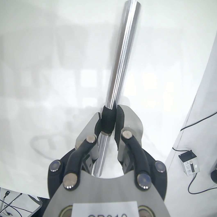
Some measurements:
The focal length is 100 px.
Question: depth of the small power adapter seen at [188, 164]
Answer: 825 mm

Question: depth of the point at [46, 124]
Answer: 160 mm

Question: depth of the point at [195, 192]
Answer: 1009 mm

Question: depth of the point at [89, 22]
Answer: 113 mm

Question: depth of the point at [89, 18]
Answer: 111 mm

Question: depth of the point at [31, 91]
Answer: 143 mm

